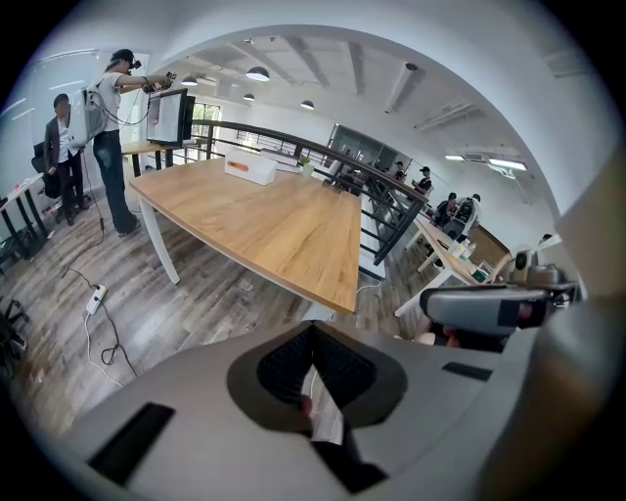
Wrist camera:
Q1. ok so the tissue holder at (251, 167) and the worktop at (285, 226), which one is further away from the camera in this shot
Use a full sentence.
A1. Between the tissue holder at (251, 167) and the worktop at (285, 226), the one lying at greater depth is the tissue holder.

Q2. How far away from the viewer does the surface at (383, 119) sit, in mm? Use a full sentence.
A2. The surface at (383, 119) sits 4345mm from the camera.

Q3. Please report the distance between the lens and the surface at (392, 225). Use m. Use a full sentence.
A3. The range from the camera to the surface at (392, 225) is 1.404m.

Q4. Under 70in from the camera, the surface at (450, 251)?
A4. yes

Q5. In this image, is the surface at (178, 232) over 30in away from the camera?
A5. yes

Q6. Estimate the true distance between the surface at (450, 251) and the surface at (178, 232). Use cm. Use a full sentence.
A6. The distance of the surface at (450, 251) from the surface at (178, 232) is about 250.3cm.

